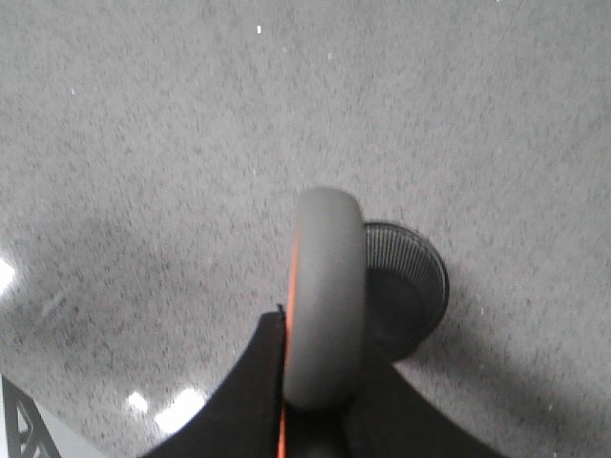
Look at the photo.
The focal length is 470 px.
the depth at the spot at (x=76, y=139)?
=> That's 19.6 in.
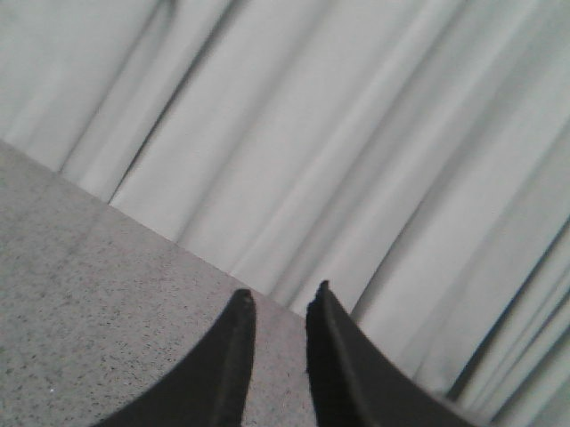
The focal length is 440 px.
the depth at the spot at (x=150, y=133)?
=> That's 23.1 in.
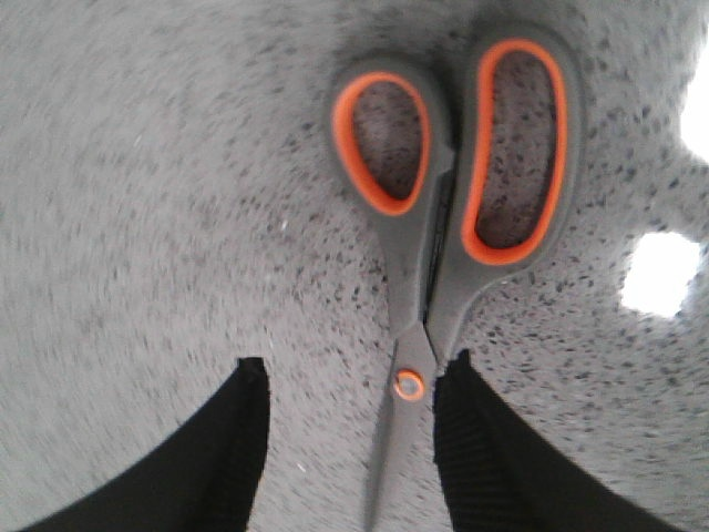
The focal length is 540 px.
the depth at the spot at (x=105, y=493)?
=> That's 2.7 in.
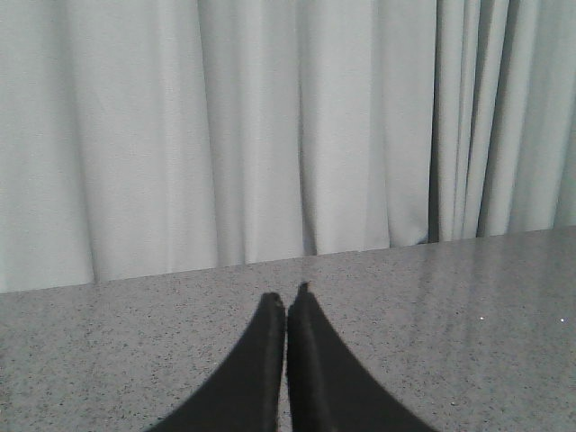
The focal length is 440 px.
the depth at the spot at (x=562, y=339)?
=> That's 18.6 in.
